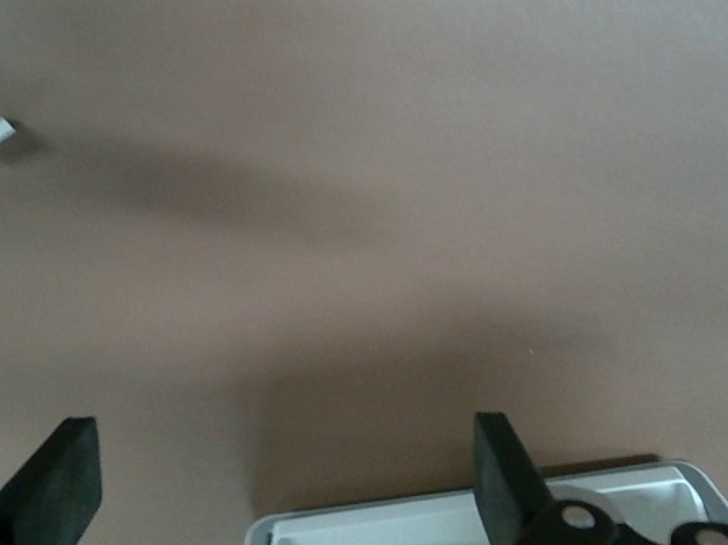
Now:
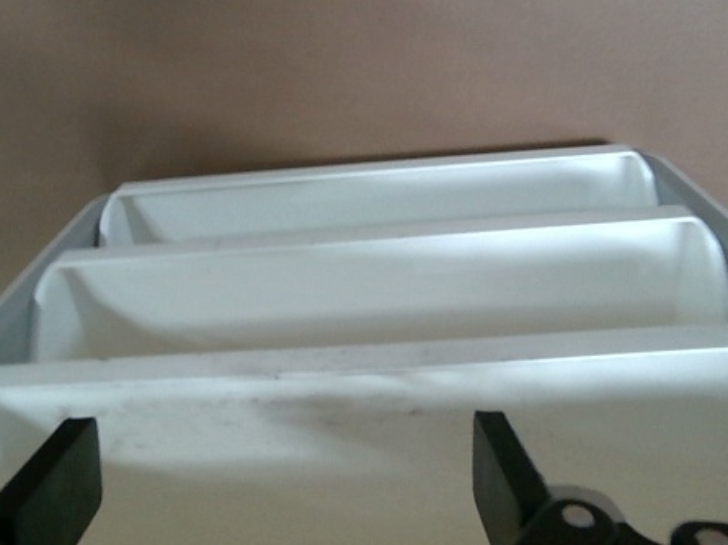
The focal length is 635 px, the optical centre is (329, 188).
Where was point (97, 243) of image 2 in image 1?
out of view
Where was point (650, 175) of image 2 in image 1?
[699, 499]
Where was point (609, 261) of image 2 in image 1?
out of view
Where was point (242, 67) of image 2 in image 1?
[374, 426]
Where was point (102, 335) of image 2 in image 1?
out of view
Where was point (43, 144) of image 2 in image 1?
[206, 488]
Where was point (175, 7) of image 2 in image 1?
[323, 390]
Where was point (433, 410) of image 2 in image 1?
out of view
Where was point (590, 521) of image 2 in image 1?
on the gripper
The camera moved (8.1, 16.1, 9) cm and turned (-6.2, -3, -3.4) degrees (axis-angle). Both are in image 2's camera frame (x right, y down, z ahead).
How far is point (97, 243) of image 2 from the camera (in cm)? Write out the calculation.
Same point in image 1: out of view, so can't triangulate
Depth by eye ~ 30.1 cm
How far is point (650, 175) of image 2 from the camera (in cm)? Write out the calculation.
Same point in image 1: (699, 499)
Lens distortion: small
With the camera's turn undone = (699, 499) rotated by (6.2, 3, 3.4) degrees = (709, 447)
Shift in y = 447 - 175 = 272 px
Pixels from centre = 447 - 188 = 259 px
Depth = (focal length * move down - pixels from centre * move ahead) / shift = (635 * 16.1 - 259 * 9) / 272 = (10223.5 - 2331) / 272 = 7892.5 / 272 = 29.0 cm
